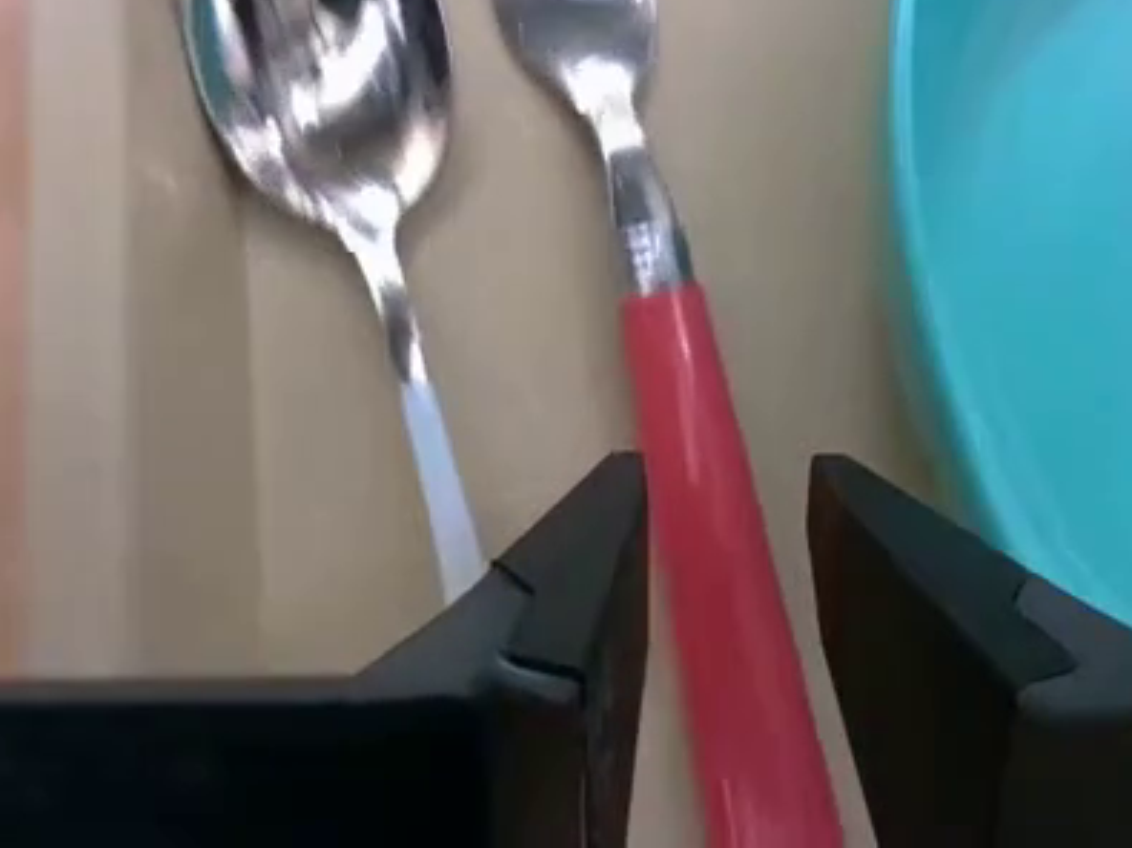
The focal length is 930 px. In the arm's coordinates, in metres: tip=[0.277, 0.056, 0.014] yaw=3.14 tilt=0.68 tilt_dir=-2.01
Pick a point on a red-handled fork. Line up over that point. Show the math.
Red-handled fork: at (617, 161)
Spot straight below the gripper: (675, 517)
Error right in the image ≈ -0.007 m
Error up in the image ≈ 0.057 m
Image right, in the arm's axes = (cos(yaw), sin(yaw)) = (cos(3.14), sin(3.14)) = (-1.000, 0.002)
Image up, in the arm's axes = (-sin(yaw), cos(yaw)) = (-0.002, -1.000)
Move = error right · image right + error up · image up = -0.007 · (-1.000, 0.002) + 0.057 · (-0.002, -1.000) = (0.007, -0.057) m
Goal = tip + move = (0.277, 0.056) + (0.007, -0.057) = (0.284, -0.001) m
Distance to move = √(0.007² + (-0.057)²) = 0.057 m
Lined up before the move (within 0.02 m)? 0.057 ≥ 0.02, so no
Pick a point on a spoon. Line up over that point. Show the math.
Spoon: at (316, 18)
Spot straight below the gripper: (675, 517)
Error right in the image ≈ -0.055 m
Error up in the image ≈ 0.075 m
Image right, in the arm's axes = (cos(yaw), sin(yaw)) = (cos(3.14), sin(3.14)) = (-1.000, 0.002)
Image up, in the arm's axes = (-sin(yaw), cos(yaw)) = (-0.002, -1.000)
Move = error right · image right + error up · image up = -0.055 · (-1.000, 0.002) + 0.075 · (-0.002, -1.000) = (0.055, -0.075) m
Goal = tip + move = (0.277, 0.056) + (0.055, -0.075) = (0.332, -0.019) m
Distance to move = √(0.055² + (-0.075)²) = 0.093 m
Lined up before the move (within 0.02 m)? 0.093 ≥ 0.02, so no
